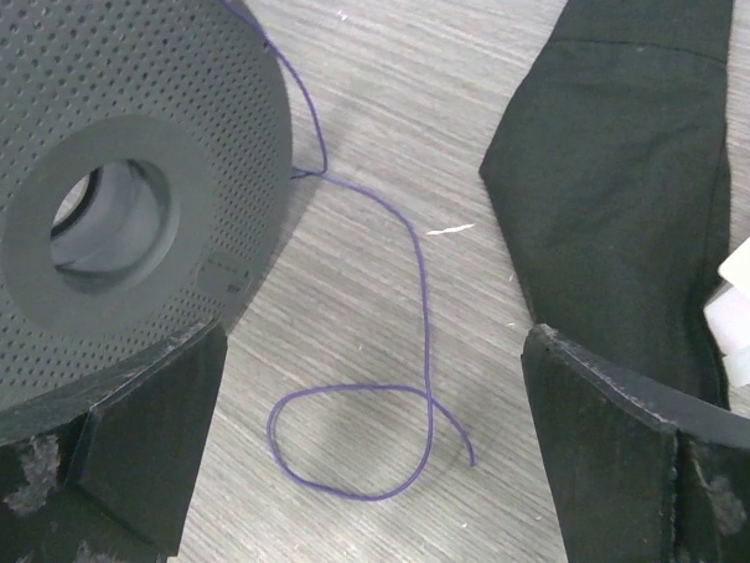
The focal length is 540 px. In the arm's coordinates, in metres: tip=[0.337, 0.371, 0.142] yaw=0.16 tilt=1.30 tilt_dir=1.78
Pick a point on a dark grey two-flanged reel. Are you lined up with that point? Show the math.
Dark grey two-flanged reel: pixel (76, 107)
Where the gripper would land if lowered straight down: (419, 413)
Offset right in the picture ~ -0.090 m
Offset up in the picture ~ 0.071 m
Picture right, in the arm's axes = (cos(yaw), sin(yaw)) = (cos(0.16), sin(0.16)) = (0.987, 0.159)
Picture up, in the arm's axes = (-sin(yaw), cos(yaw)) = (-0.159, 0.987)
Move = offset right * picture right + offset up * picture up = -0.090 * (0.987, 0.159) + 0.071 * (-0.159, 0.987) = (-0.100, 0.056) m
Goal = tip + move = (0.337, 0.371) + (-0.100, 0.056) = (0.237, 0.427) m
Length of the move = sqrt((-0.100)**2 + 0.056**2) = 0.115 m
Lined up (within 0.02 m)? 0.115 >= 0.02, so no
